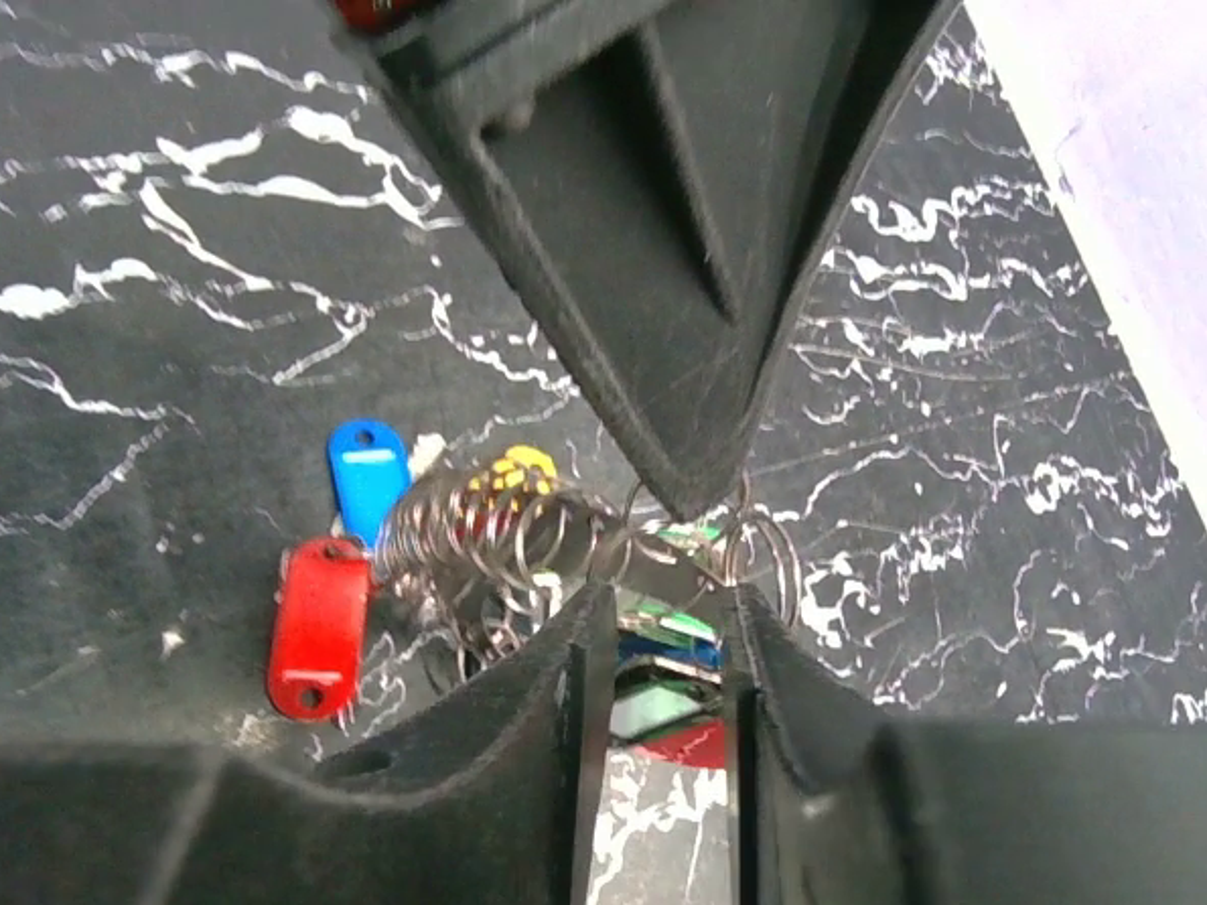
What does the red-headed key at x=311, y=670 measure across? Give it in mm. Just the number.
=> 21
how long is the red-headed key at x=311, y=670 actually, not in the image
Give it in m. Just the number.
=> 0.048
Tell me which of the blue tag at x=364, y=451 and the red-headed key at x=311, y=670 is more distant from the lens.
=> blue tag
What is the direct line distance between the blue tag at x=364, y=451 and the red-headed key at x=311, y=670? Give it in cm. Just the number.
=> 7.0
